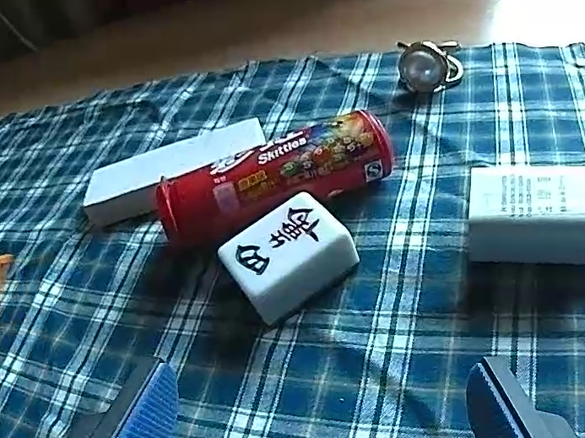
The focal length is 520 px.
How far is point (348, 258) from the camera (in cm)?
17.4
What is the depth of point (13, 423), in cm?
16.7
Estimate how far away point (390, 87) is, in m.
0.260
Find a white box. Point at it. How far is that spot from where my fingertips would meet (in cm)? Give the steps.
Where the fingertips would meet: pixel (330, 371), depth: about 12.9 cm
White box: pixel (287, 256), depth: about 16.8 cm
Ahead = object depth - fingertip depth = 16.8 - 12.9 = 3.9 cm
Right of the fingertips: about -1.4 cm
Down from the fingertips: about -2.7 cm
Straight-line distance = sqrt(ahead^2 + right^2 + down^2) = sqrt(3.9^2 + (-1.4)^2 + (-2.7)^2) = 4.9 cm
